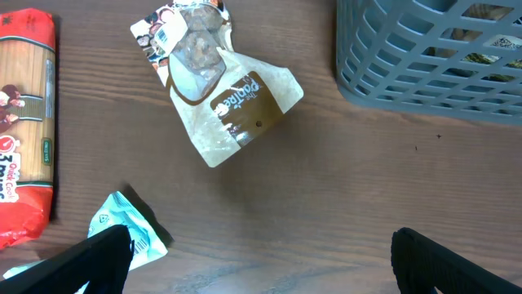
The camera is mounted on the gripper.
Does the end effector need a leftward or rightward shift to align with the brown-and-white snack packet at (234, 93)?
left
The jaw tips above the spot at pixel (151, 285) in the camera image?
yes
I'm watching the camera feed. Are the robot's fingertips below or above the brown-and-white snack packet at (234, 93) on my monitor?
below
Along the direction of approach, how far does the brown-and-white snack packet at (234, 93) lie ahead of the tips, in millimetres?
237
